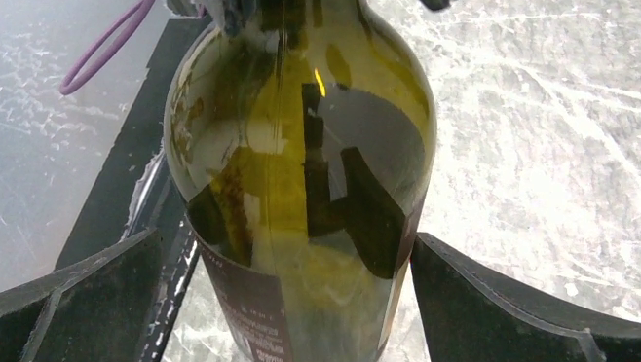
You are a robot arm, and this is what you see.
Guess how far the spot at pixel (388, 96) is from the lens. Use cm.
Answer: 9.1
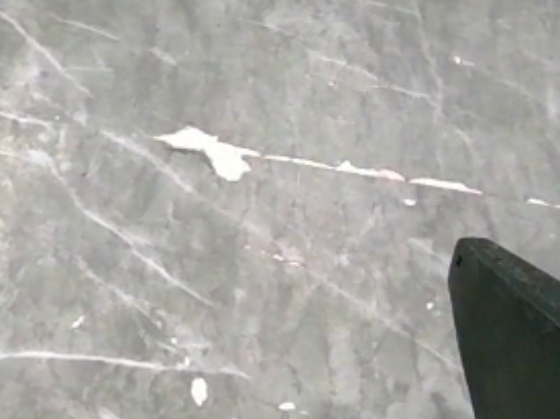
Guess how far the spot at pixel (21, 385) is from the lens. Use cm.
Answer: 29.0
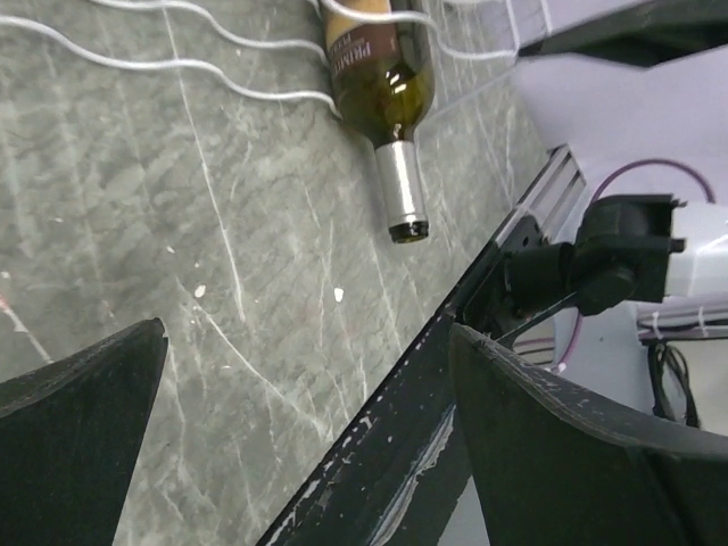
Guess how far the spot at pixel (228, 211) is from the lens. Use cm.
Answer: 30.2
